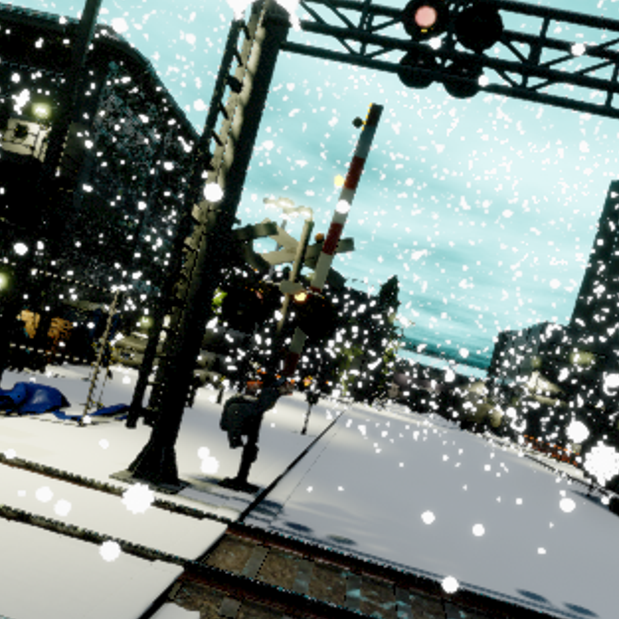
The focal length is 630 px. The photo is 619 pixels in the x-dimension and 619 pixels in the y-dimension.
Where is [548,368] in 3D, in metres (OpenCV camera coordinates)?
(28.64, 7.37, 75.72)

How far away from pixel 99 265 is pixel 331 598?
28467mm

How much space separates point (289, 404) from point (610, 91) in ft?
98.4

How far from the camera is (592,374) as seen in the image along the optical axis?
75.1m

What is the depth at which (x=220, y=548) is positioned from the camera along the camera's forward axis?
327 inches

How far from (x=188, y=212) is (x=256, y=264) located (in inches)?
59.4

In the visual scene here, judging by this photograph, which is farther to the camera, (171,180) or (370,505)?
(171,180)

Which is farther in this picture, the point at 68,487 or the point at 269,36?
the point at 269,36

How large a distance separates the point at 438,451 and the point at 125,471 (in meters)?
27.2

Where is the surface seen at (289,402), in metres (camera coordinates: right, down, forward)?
(-1.25, 6.02, 39.77)

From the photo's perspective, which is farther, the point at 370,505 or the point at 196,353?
the point at 370,505

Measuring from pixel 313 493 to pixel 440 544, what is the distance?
10.4ft

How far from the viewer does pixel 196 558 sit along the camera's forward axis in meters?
7.26

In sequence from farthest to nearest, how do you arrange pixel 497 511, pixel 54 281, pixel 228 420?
pixel 54 281, pixel 497 511, pixel 228 420

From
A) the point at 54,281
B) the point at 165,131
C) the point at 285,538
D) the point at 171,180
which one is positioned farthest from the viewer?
the point at 171,180

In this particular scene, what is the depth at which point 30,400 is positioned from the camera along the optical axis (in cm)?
1501

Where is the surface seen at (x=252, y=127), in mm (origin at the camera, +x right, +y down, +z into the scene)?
(-945, -2943, 10690)

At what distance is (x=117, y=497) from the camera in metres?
8.88

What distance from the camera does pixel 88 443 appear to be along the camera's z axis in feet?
39.2

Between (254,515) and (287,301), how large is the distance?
388 cm

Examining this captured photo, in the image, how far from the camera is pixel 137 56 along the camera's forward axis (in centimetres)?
2887

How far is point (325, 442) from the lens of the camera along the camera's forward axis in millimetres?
24566

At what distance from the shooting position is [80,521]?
746 cm
